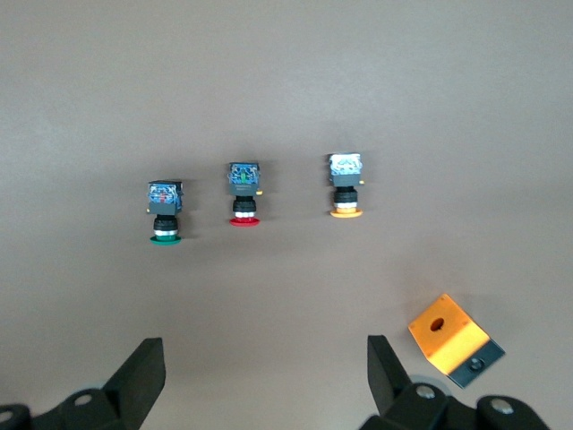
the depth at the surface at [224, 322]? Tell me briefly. About 0.488 meters from the camera.
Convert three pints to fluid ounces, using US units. 48 fluid ounces
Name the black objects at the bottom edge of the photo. Gripper fingers
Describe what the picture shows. Three small blue-and-black parts with green, red and yellow ends sit in a loose row on a plain grey surface, with an orange and dark block at the lower right and black gripper fingers at the bottom edge.
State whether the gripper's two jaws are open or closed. Open
